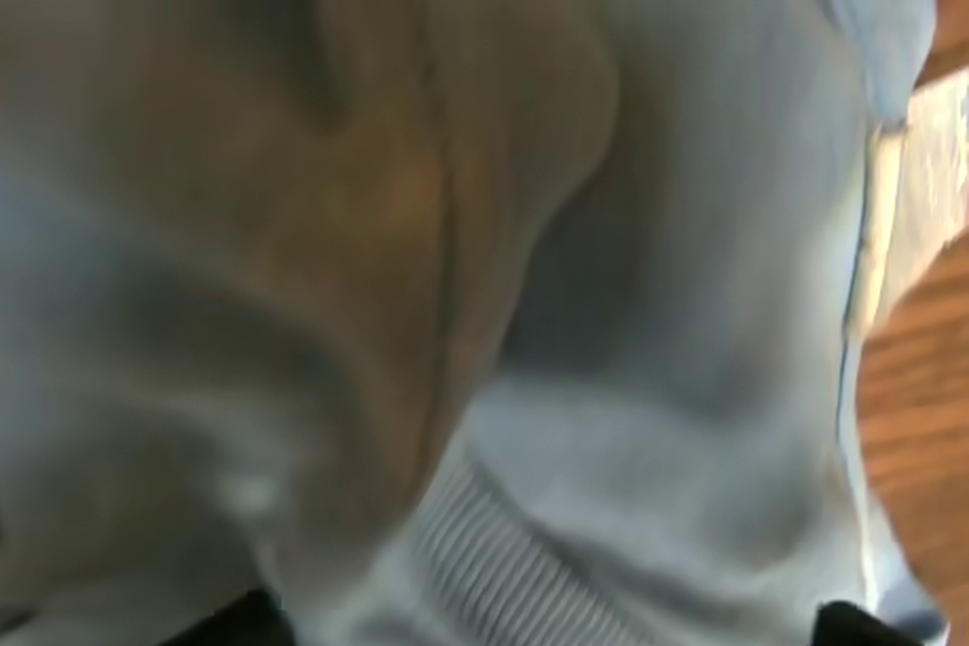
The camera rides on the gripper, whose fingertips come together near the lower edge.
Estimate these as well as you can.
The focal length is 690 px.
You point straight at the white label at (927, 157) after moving 64 mm right and 56 mm up.
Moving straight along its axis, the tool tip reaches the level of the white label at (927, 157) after 50 mm.
